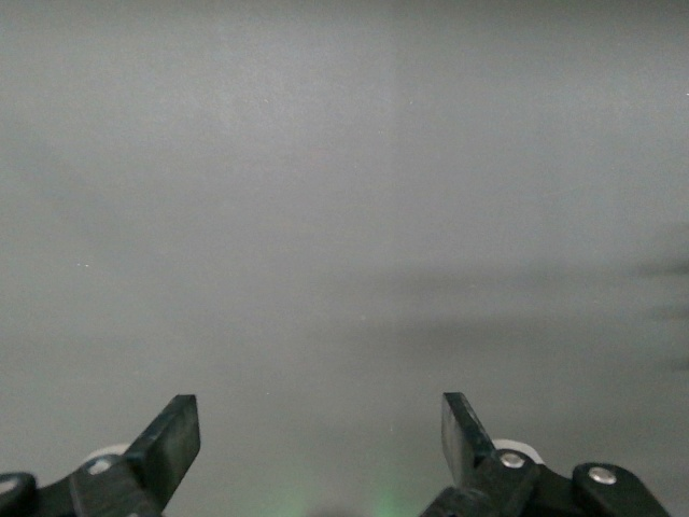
[request] Which is nearer to us in this shot, point (547, 364) or point (523, 54)?
A) point (547, 364)
B) point (523, 54)
[reply] B
[request] Which is nearer to us in this shot, point (592, 353) or point (244, 54)?
A) point (244, 54)
B) point (592, 353)
[reply] A
[request] Tell me the distance between point (283, 291) and point (496, 207).
A) 0.308m
B) 0.659m
[reply] A
[request] Using depth, how far is point (411, 268) from point (523, 54)?
A) 0.299m
B) 0.597m
C) 1.191m
D) 2.374m
[reply] A
[request] How long would a straight line from point (592, 353) to point (244, 54) be?
A) 0.621m
B) 0.370m
C) 1.750m
D) 1.043m
[reply] A
